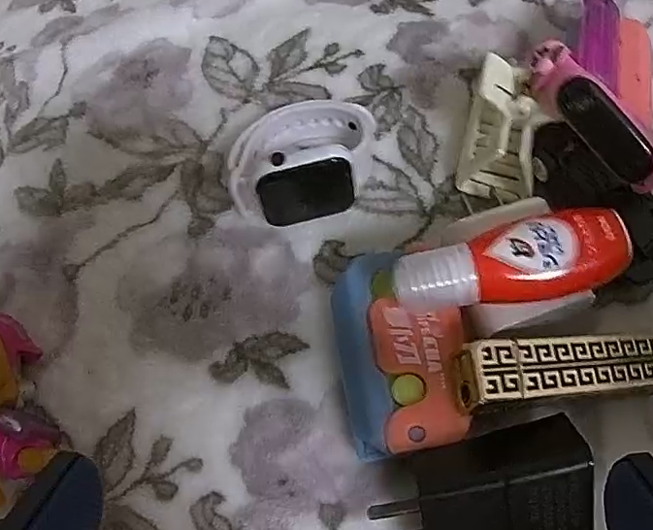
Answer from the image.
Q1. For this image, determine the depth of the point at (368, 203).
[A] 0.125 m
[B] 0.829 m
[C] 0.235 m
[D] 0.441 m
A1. C

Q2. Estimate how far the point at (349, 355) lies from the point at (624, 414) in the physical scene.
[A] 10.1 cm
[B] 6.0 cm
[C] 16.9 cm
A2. A

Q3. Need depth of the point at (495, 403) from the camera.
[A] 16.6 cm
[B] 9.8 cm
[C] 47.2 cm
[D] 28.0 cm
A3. A

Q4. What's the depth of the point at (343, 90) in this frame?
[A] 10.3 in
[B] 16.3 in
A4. A

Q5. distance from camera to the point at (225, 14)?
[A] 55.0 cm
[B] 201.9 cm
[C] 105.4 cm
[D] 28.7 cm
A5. D

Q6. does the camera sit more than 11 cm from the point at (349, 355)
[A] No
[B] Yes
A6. B

